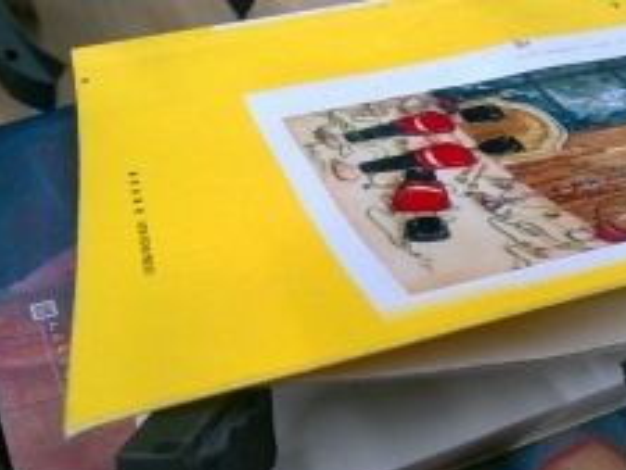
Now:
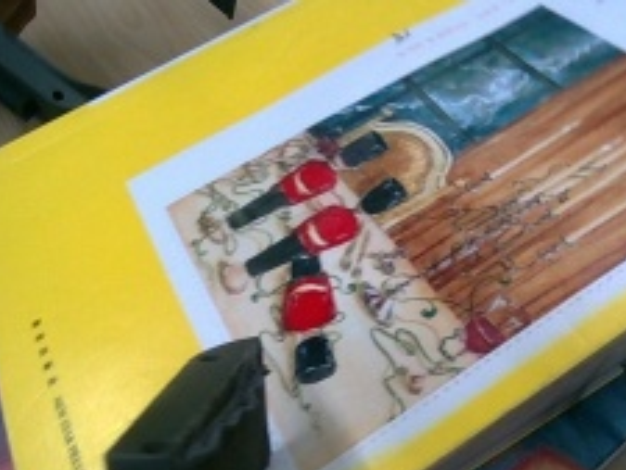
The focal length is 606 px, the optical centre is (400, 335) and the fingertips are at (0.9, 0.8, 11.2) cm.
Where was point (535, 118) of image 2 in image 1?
out of view
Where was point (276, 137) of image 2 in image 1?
[397, 91]
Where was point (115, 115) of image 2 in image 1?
[237, 43]
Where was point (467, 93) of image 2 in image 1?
[582, 96]
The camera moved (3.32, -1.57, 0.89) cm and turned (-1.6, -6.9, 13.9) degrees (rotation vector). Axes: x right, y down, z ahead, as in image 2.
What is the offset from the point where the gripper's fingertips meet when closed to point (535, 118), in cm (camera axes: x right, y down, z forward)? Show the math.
Same point in image 1: out of view, so can't triangulate
Depth by eye ≈ 13.1 cm
Right of the camera = (x - centre x) · depth / focal length = (535 - 400) · 13.1 / 606 = 2.9 cm
Down from the camera = (y - centre y) · depth / focal length = (118 - 335) · 13.1 / 606 = -4.7 cm
Offset = (right, down, depth) - fingertips = (2.9, -4.7, 13.1) - (0.9, 0.8, 11.2) = (2.0, -5.5, 1.9) cm
Would closing now pinch that exact spot? no
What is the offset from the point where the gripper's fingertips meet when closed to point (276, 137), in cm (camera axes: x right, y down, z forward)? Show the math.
Same point in image 1: (397, 91)
Lens distortion: small
Without the rotation = (397, 91) rotated by (1.6, 6.9, -13.9) degrees = (408, 70)
Parallax in x = 408 - 276 = 132 px
Pixels from centre = 408 - 400 = 8 px
Depth = (focal length · move right - pixels from centre · move ahead) / parallax = (606 · 3.32 - 8 · 0.89) / 132 = (2011.92 - 7.12) / 132 = 2004.8 / 132 = 15.2 cm
Right of the camera = (x - centre x) · depth / focal length = (276 - 400) · 15.2 / 606 = -3.1 cm
Down from the camera = (y - centre y) · depth / focal length = (137 - 335) · 15.2 / 606 = -5.0 cm
Offset = (right, down, depth) - fingertips = (-3.1, -5.0, 15.2) - (0.9, 0.8, 11.2) = (-4.0, -5.8, 4.0) cm
Would closing now pinch that exact spot? no
